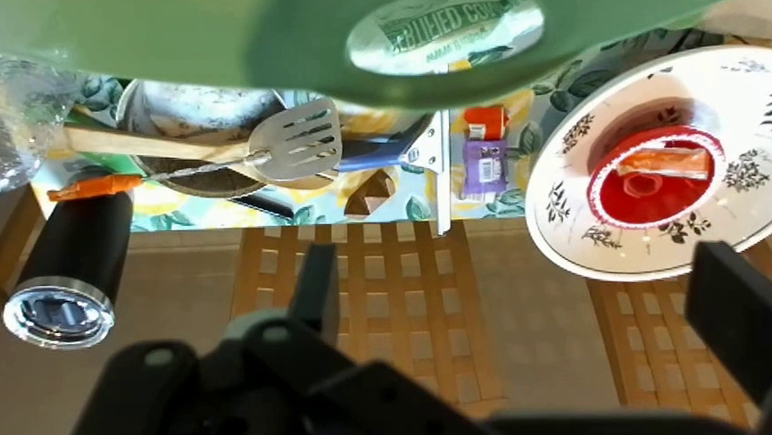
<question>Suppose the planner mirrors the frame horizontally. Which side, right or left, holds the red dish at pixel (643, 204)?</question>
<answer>Left</answer>
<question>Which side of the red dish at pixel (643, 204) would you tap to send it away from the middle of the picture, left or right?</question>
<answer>Left</answer>
